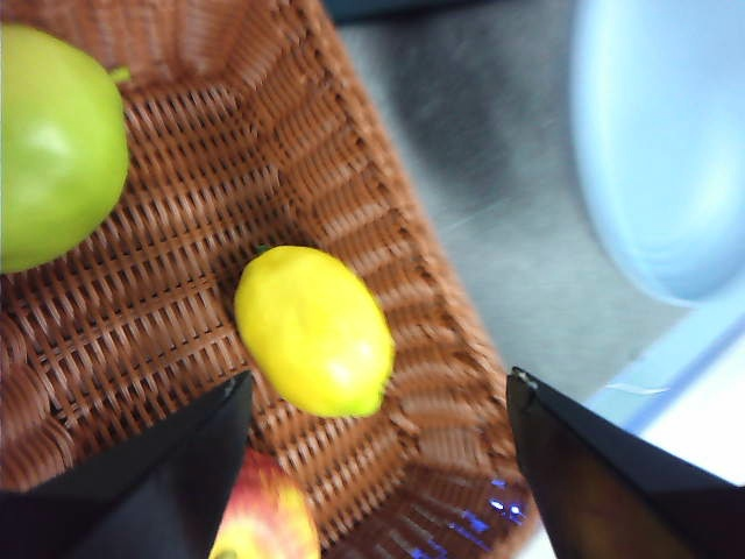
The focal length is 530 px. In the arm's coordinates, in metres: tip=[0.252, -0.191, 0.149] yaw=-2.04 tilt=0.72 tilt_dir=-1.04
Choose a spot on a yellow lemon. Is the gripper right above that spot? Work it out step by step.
Yellow lemon: at (316, 330)
Spot straight below the gripper: (290, 393)
Error right in the picture ≈ 0.005 m
Error up in the picture ≈ 0.023 m
Picture right, in the arm's axes = (cos(yaw), sin(yaw)) = (cos(-2.04), sin(-2.04)) = (-0.452, -0.892)
Picture up, in the arm's axes = (-sin(yaw), cos(yaw)) = (0.892, -0.452)
Move = error right × picture right + error up × picture up = 0.005 × (-0.452, -0.892) + 0.023 × (0.892, -0.452) = (0.018, -0.015) m
New position = tip + move = (0.252, -0.191) + (0.018, -0.015) = (0.270, -0.206) m
Distance to move = √(0.018² + (-0.015)²) = 0.023 m
Lined up (within 0.02 m)? 0.023 ≥ 0.02, so no
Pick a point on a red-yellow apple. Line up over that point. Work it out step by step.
Red-yellow apple: at (269, 512)
Spot straight below the gripper: (290, 393)
Error right in the picture ≈ -0.012 m
Error up in the picture ≈ -0.039 m
Picture right, in the arm's axes = (cos(yaw), sin(yaw)) = (cos(-2.04), sin(-2.04)) = (-0.452, -0.892)
Picture up, in the arm's axes = (-sin(yaw), cos(yaw)) = (0.892, -0.452)
Move = error right × picture right + error up × picture up = -0.012 × (-0.452, -0.892) + (-0.039) × (0.892, -0.452) = (-0.029, 0.028) m
New position = tip + move = (0.252, -0.191) + (-0.029, 0.028) = (0.223, -0.163) m
Distance to move = √((-0.029)² + 0.028²) = 0.040 m
Already lined up (within 0.02 m)? 0.040 ≥ 0.02, so no
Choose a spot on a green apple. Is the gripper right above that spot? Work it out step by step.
Green apple: at (52, 144)
Spot straight below the gripper: (290, 393)
Error right in the picture ≈ -0.085 m
Error up in the picture ≈ 0.075 m
Picture right, in the arm's axes = (cos(yaw), sin(yaw)) = (cos(-2.04), sin(-2.04)) = (-0.452, -0.892)
Picture up, in the arm's axes = (-sin(yaw), cos(yaw)) = (0.892, -0.452)
Move = error right × picture right + error up × picture up = -0.085 × (-0.452, -0.892) + 0.075 × (0.892, -0.452) = (0.105, 0.042) m
New position = tip + move = (0.252, -0.191) + (0.105, 0.042) = (0.357, -0.149) m
Distance to move = √(0.105² + 0.042²) = 0.113 m
Lined up (within 0.02 m)? 0.113 ≥ 0.02, so no
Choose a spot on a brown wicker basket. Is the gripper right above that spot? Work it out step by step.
Brown wicker basket: at (187, 175)
Spot straight below the gripper: (290, 393)
Error right in the picture ≈ -0.041 m
Error up in the picture ≈ 0.099 m
Picture right, in the arm's axes = (cos(yaw), sin(yaw)) = (cos(-2.04), sin(-2.04)) = (-0.452, -0.892)
Picture up, in the arm's axes = (-sin(yaw), cos(yaw)) = (0.892, -0.452)
Move = error right × picture right + error up × picture up = -0.041 × (-0.452, -0.892) + 0.099 × (0.892, -0.452) = (0.107, -0.008) m
New position = tip + move = (0.252, -0.191) + (0.107, -0.008) = (0.359, -0.199) m
Distance to move = √(0.107² + (-0.008)²) = 0.107 m
Lined up (within 0.02 m)? 0.107 ≥ 0.02, so no
